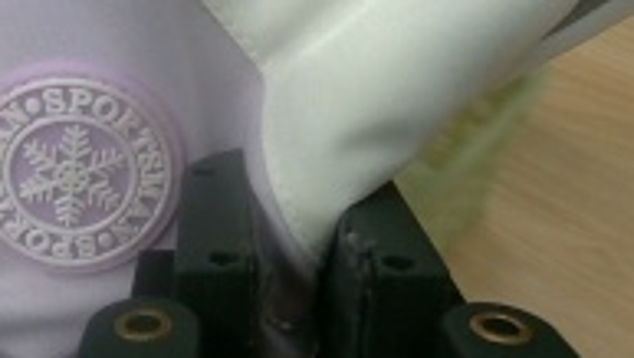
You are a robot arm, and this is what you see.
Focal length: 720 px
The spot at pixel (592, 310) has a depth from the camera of 30.1cm.
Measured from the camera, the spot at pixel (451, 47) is 8.1cm away.
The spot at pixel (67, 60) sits 8.2cm from the camera.
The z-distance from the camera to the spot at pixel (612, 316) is 29.9cm.
